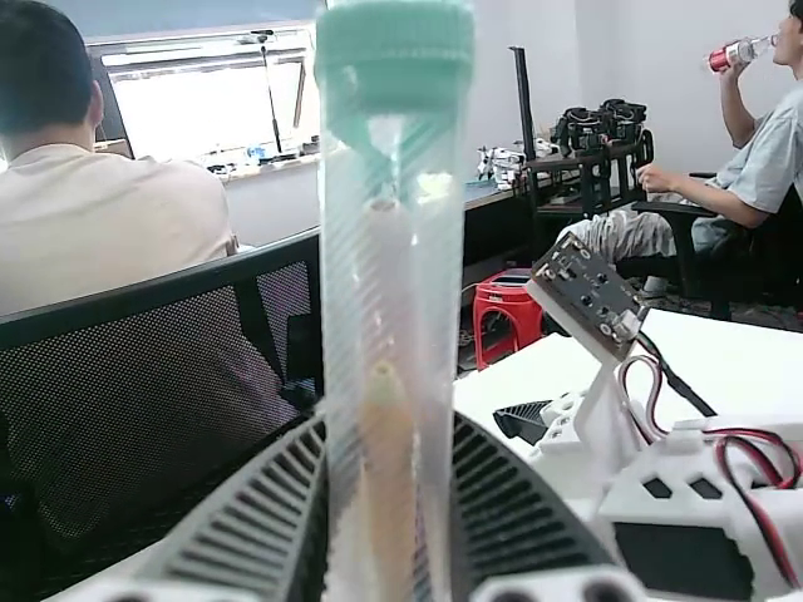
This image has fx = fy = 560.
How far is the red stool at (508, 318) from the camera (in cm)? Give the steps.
Actual size ≈ 23.0 cm
Opposite edges: (473, 322), (541, 316)
Apparent size = √((541 - 473)² + (322 - 316)²) = 68 px
Depth = focal length · actual size / apparent size = 560 · 23.0 / 68 = 189.4 cm
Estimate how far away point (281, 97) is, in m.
1.99
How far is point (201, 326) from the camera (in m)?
0.63
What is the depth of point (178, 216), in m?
0.80
